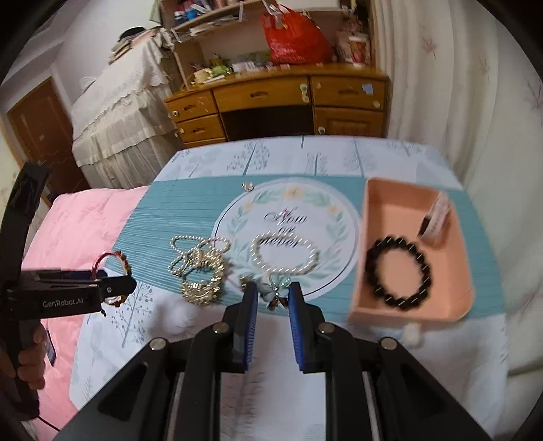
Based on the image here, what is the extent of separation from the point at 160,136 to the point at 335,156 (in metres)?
1.202

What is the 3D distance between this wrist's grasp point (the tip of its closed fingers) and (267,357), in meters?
0.101

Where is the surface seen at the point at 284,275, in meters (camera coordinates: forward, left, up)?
(0.234, -0.014, -0.047)

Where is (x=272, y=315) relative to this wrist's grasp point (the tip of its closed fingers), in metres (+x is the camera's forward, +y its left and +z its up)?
(0.080, 0.001, -0.050)

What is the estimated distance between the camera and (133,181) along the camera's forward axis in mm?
1391

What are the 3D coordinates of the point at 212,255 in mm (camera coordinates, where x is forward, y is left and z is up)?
(255, 76, -27)

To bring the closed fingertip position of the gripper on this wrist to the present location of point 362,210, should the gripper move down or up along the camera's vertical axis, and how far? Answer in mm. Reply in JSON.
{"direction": "up", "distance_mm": 69}

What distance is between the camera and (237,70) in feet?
3.067

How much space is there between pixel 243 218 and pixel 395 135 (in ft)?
2.356

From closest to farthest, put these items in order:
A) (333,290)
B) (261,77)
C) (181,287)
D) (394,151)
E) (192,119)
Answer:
(333,290), (181,287), (394,151), (261,77), (192,119)

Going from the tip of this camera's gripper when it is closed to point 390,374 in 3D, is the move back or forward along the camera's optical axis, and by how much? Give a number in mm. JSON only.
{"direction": "back", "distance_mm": 84}

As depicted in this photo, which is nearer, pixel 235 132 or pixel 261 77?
pixel 261 77

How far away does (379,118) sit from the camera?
0.749 meters

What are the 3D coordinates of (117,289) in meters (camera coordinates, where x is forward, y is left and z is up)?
(0.145, 0.140, -0.050)

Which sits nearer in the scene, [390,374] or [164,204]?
[390,374]

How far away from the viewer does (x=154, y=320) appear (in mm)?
223

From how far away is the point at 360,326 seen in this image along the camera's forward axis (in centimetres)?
18.2

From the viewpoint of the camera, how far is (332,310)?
0.200 m

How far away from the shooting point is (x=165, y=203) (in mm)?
363

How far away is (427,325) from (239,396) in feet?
0.648

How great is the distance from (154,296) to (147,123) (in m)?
1.218

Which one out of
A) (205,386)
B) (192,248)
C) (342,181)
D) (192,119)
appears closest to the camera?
(205,386)

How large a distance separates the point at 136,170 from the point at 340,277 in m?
1.642

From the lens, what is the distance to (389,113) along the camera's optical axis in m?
0.700

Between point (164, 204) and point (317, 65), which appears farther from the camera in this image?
point (317, 65)

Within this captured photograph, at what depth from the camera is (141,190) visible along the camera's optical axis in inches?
26.16

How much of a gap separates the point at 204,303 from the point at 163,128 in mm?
1295
